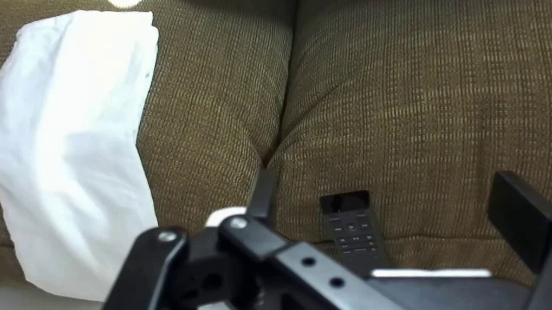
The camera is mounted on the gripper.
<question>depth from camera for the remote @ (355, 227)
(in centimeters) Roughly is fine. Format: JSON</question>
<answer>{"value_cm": 36}</answer>
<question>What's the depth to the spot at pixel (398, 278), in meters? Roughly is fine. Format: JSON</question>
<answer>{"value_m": 0.09}</answer>
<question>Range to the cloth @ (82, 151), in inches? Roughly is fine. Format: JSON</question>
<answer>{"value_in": 16}</answer>
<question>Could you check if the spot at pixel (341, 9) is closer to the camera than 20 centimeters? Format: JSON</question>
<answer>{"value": false}</answer>
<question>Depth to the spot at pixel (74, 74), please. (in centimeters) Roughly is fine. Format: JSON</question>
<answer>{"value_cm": 42}</answer>
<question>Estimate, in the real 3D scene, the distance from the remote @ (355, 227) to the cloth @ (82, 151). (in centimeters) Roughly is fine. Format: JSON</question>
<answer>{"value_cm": 28}</answer>
